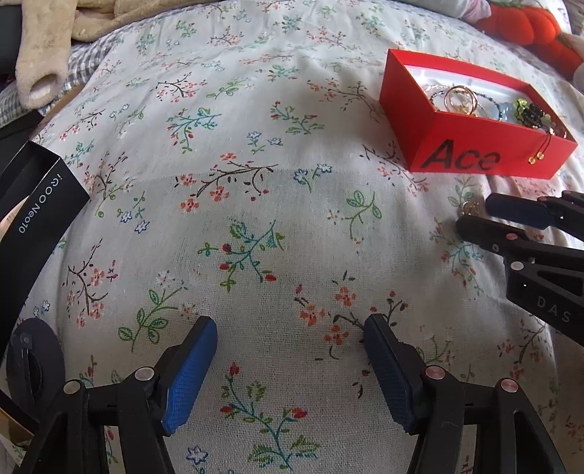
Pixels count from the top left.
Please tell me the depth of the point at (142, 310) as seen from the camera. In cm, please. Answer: 12.0 centimeters.
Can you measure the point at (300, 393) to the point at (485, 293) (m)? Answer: 0.121 meters.
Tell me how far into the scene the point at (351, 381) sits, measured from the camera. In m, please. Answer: 0.107 meters.
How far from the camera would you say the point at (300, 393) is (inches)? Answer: 4.1 inches.
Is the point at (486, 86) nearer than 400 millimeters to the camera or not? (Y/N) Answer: Y.
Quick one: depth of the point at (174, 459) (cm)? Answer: 8.4 centimeters.
